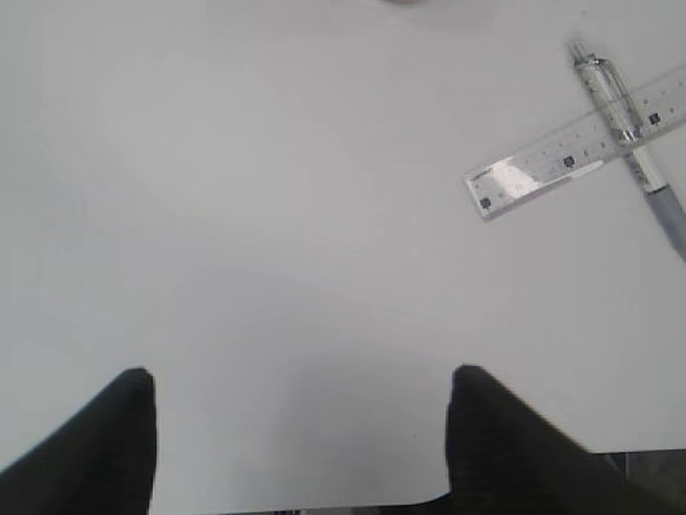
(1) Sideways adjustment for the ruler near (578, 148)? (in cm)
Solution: right 16
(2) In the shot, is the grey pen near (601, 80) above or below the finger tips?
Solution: above
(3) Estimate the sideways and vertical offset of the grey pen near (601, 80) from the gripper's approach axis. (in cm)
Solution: right 17 and up 3
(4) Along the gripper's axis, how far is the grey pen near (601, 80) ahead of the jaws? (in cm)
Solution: 26
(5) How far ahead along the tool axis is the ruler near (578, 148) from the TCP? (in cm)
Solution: 25
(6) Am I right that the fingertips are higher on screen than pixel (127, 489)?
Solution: yes
